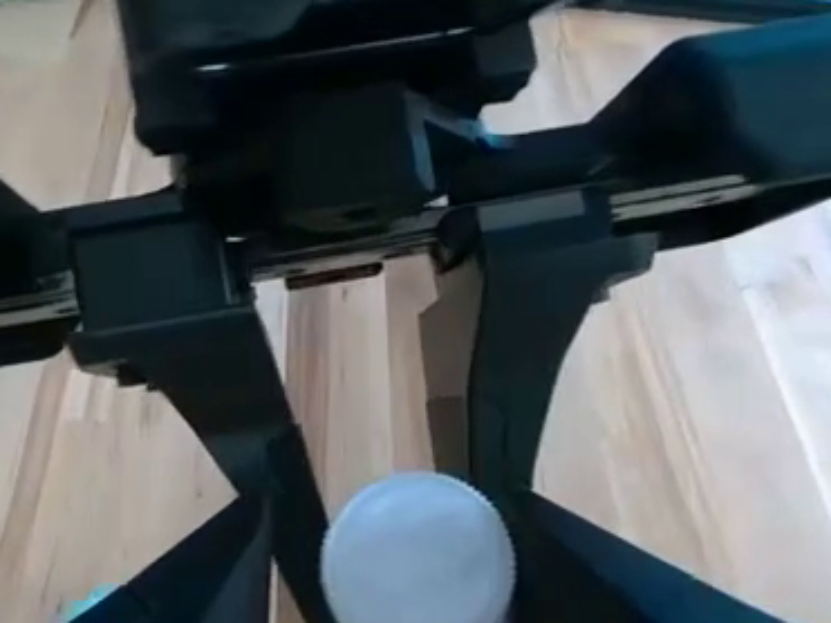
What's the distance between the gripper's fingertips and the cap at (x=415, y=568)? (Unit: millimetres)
The gap is 11 mm.
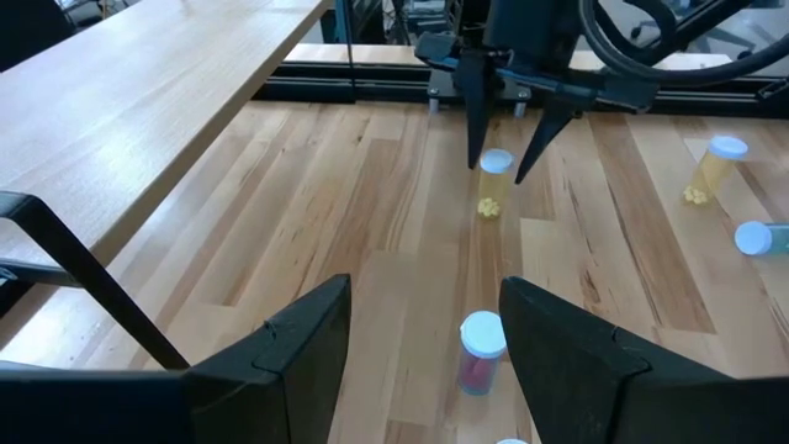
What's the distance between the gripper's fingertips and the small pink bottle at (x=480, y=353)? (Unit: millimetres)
The gap is 124 mm.
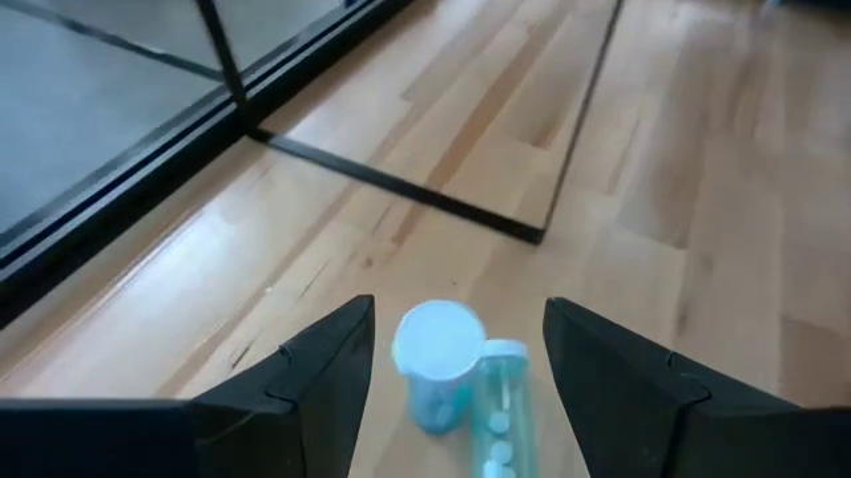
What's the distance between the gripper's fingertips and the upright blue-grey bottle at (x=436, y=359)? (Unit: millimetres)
The gap is 20 mm.
